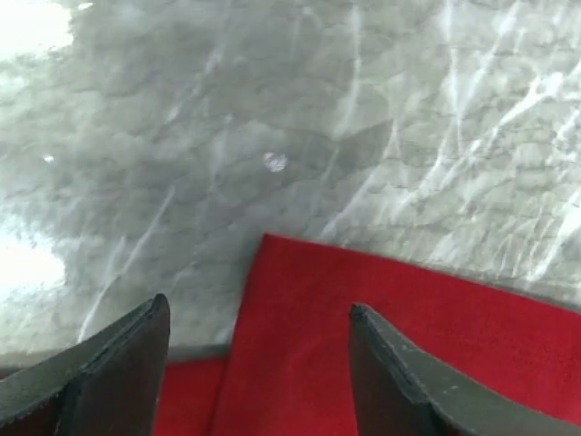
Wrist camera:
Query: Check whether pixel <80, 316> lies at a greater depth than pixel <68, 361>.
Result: Yep
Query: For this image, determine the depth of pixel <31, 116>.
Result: Around 0.153 metres.
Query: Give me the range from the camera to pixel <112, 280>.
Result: Looks like 0.173 metres.
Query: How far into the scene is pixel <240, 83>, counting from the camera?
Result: Maybe 0.167 metres.
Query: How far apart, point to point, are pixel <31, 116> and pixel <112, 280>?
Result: About 0.055 metres.
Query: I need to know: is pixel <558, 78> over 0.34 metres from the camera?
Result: Nope
